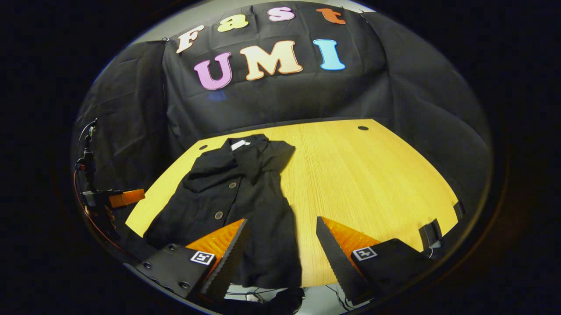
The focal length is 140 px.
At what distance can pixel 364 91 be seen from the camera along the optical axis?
0.692m

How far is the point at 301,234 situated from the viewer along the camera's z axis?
22.6 cm

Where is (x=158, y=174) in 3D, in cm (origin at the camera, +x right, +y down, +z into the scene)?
(-85.8, 2.9, 78.0)

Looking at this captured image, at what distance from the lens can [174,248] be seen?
6.6 centimetres

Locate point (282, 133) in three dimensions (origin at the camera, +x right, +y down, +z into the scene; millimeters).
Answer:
(22, -202, 661)

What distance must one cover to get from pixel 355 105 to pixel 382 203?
851 mm

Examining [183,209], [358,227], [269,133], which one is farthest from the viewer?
[269,133]

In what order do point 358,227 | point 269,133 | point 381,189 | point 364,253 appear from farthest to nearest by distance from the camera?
point 269,133 > point 381,189 > point 358,227 > point 364,253

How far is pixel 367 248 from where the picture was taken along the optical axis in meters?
0.069

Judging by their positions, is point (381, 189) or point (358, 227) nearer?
point (358, 227)

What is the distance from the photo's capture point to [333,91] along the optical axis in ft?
2.421

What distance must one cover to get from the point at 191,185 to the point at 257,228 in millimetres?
273

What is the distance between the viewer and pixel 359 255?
0.063 m

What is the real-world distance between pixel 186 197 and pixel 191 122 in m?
0.886

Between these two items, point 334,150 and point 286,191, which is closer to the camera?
point 286,191

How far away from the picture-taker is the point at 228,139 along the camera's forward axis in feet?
2.173

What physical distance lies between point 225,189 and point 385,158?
480 mm

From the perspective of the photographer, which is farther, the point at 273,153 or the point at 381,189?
the point at 273,153

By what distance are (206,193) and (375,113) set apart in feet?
3.706

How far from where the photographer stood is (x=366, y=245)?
79mm

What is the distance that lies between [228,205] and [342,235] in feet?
0.867

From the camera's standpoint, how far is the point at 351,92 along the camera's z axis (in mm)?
718

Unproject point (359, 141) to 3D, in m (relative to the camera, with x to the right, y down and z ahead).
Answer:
(0.304, -0.124, 0.463)
